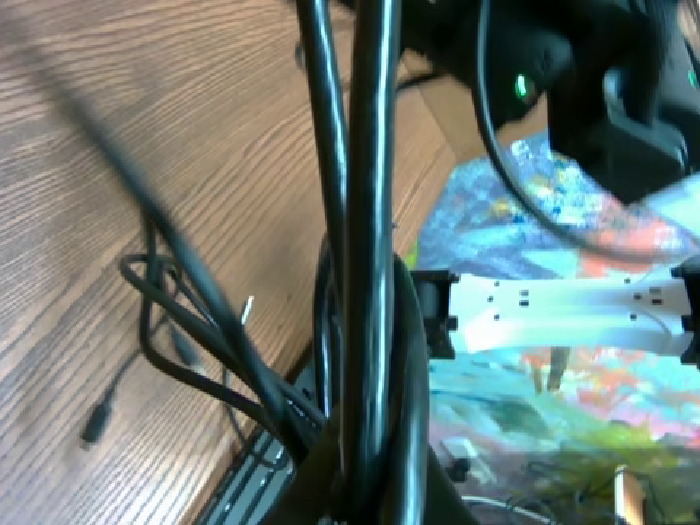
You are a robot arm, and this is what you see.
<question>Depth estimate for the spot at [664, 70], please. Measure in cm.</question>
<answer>About 18.9 centimeters.</answer>
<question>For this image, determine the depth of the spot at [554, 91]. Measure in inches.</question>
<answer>About 8.2 inches.</answer>
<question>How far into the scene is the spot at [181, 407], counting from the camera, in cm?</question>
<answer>About 40.8 centimeters.</answer>
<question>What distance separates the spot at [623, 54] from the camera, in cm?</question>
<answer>About 18.9 centimeters.</answer>
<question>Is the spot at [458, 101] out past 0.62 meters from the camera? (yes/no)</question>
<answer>Yes.</answer>
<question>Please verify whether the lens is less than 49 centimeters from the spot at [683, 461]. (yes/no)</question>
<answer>No.</answer>
